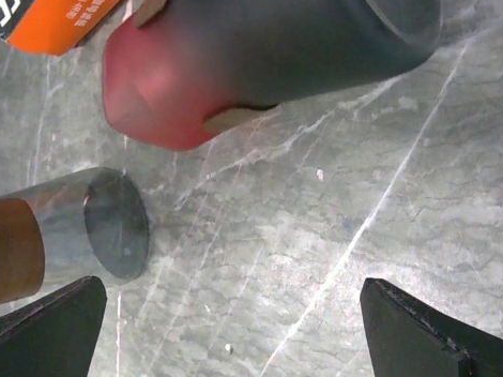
Query: Is the orange coffee filter box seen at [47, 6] to your left, gripper-wise? Write 1 for yes and 0 for no.
Result: 1
Query: how far in front of the tool tip is the orange coffee filter box, along the approach
Result: around 0.210 meters
